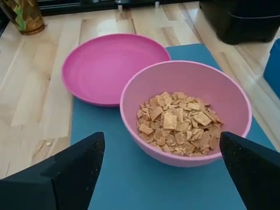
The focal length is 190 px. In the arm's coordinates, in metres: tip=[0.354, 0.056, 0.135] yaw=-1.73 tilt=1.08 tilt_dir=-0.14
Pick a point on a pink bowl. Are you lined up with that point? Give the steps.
Pink bowl: pixel (186, 109)
Spot straight below the gripper: (159, 205)
Gap right in the image ≈ 0.041 m
Gap up in the image ≈ 0.107 m
Image right, in the arm's axes = (cos(yaw), sin(yaw)) = (cos(-1.73), sin(-1.73)) = (-0.159, -0.987)
Image up, in the arm's axes = (-sin(yaw), cos(yaw)) = (0.987, -0.159)
Move = gap right · image right + gap up · image up = 0.041 · (-0.159, -0.987) + 0.107 · (0.987, -0.159) = (0.099, -0.057) m
Target = tip + move = (0.354, 0.056) + (0.099, -0.057) = (0.453, -0.001) m
Distance to move = √(0.099² + (-0.057)²) = 0.114 m
Lined up (within 0.02 m)? 0.114 ≥ 0.02, so no
